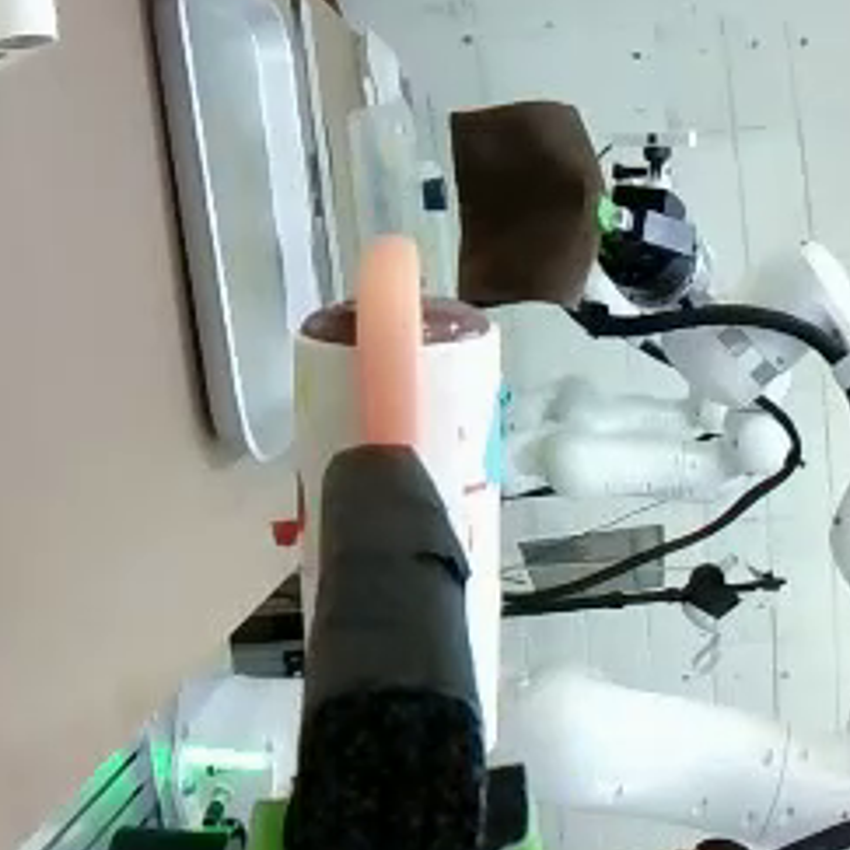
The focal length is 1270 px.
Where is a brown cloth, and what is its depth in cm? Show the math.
Location: (526, 169)
Edges: (526, 103), (526, 299)
Apparent size = 299 - 103 = 196 px
Real size ≈ 15.3 cm
Distance = focal length · real size / apparent size = 1270 · 15.3 / 196 = 99.1 cm
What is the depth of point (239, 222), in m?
0.956
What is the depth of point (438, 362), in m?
0.220
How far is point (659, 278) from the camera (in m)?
1.061
